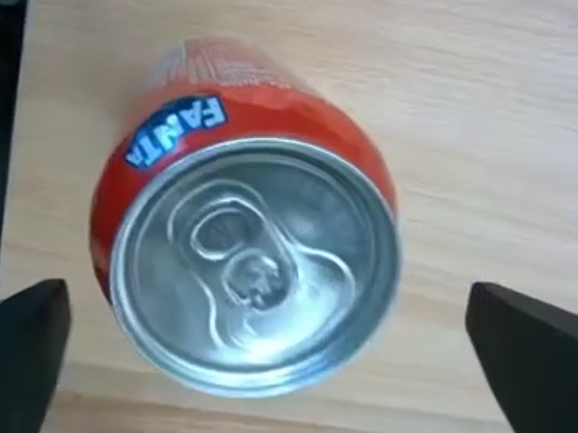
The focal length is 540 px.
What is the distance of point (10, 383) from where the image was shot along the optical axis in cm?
7.7

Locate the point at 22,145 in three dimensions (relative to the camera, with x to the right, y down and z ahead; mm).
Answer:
(-127, -34, 242)

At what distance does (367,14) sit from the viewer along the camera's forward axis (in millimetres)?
250

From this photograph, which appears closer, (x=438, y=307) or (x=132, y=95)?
(x=132, y=95)

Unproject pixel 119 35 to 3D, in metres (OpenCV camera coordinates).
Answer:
(-0.076, -0.081, 0.232)

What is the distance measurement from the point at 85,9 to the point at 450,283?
0.785 ft

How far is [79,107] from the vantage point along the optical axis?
0.241 metres

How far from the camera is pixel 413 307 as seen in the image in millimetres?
321

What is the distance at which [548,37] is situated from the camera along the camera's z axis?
10.68 inches

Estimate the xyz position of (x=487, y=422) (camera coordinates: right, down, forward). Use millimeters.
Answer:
(127, 134, 369)

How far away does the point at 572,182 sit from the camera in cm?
30.5

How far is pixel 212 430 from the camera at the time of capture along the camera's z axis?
13.12 inches

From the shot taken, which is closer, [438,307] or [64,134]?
[64,134]

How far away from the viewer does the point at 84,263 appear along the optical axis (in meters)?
0.274

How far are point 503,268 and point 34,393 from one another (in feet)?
0.936

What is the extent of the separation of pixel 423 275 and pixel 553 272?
7.7 cm

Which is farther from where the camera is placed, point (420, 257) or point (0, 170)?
point (420, 257)

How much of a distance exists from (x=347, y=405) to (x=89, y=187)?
0.679 ft

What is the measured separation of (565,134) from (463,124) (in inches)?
2.17

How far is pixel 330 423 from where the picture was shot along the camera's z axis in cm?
34.8
